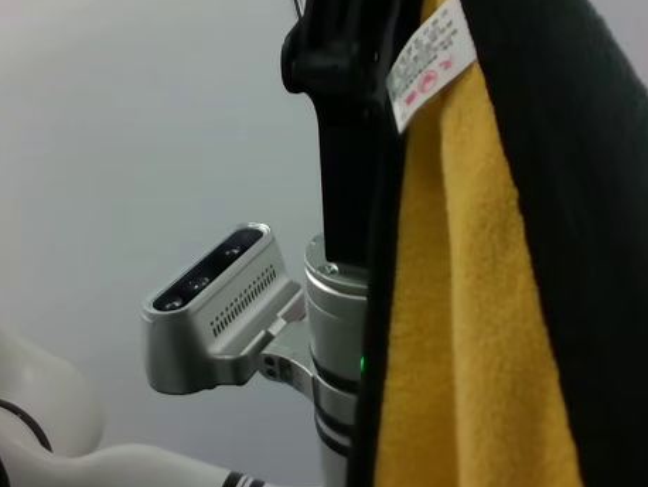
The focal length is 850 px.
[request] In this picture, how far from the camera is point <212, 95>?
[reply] That's 73.4 centimeters.
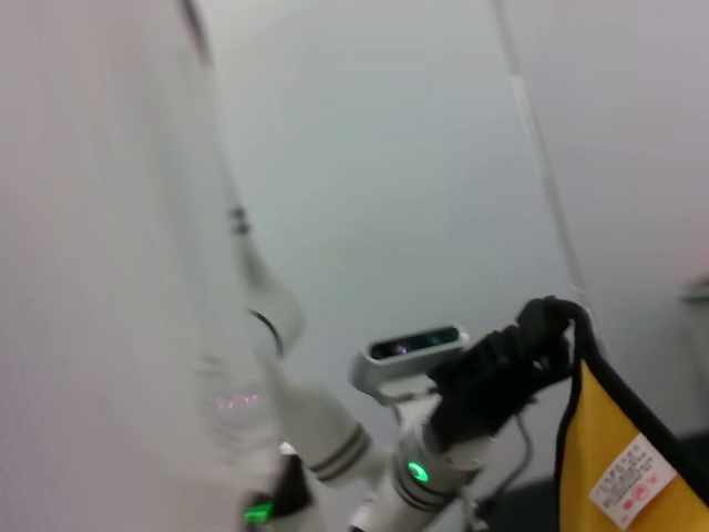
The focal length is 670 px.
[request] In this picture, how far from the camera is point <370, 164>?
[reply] That's 81.2 centimeters.
